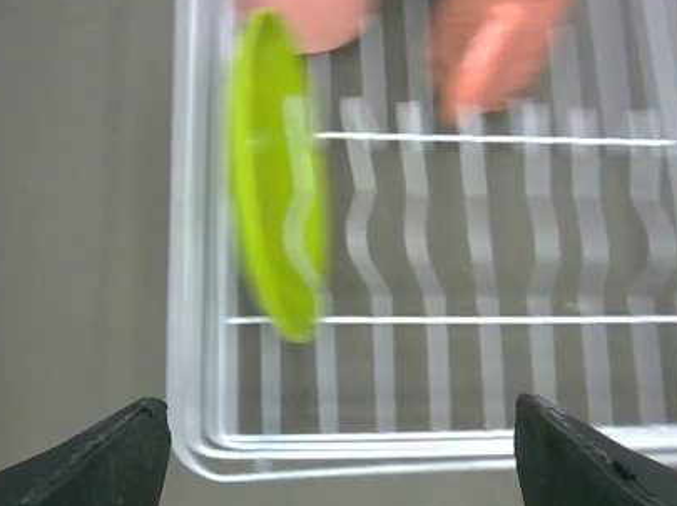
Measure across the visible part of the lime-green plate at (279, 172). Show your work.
Physical size ≈ 13.7 cm
Opposite edges: (270, 10), (287, 340)
Apparent size = √((287 - 270)² + (340 - 10)²) = 330 px
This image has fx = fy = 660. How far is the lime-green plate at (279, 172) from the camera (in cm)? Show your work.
Depth = focal length × physical size / apparent size = 660 × 13.7 / 330 = 27.4 cm
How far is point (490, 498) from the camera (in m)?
0.361
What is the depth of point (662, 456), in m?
0.376
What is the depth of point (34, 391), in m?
0.343
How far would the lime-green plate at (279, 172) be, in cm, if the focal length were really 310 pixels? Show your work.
Depth = focal length × physical size / apparent size = 310 × 13.7 / 330 = 12.9 cm
